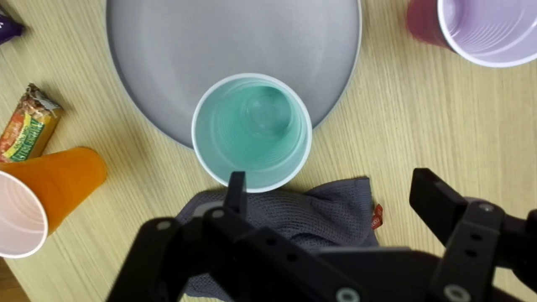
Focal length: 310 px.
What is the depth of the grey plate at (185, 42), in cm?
33.8
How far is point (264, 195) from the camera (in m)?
0.36
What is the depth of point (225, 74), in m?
0.34
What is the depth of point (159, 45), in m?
0.34
